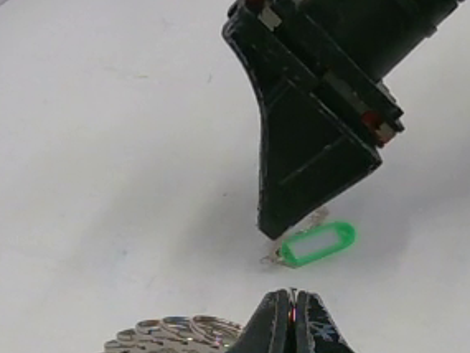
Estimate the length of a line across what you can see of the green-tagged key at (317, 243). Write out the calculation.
Real size ~ 4.8 cm
Edge pixels: (281, 257), (354, 229)
Size in the image = sqrt((354 - 281)**2 + (257 - 229)**2) = 78 px
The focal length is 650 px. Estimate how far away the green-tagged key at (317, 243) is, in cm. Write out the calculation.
Distance = focal length * real size / size in the image = 650 * 4.8 / 78 = 40.0 cm
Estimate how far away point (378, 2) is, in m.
0.290
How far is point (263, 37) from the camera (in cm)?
28.8
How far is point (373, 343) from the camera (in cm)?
33.7
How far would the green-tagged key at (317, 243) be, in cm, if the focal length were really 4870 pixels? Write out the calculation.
Distance = focal length * real size / size in the image = 4870 * 4.8 / 78 = 299.7 cm
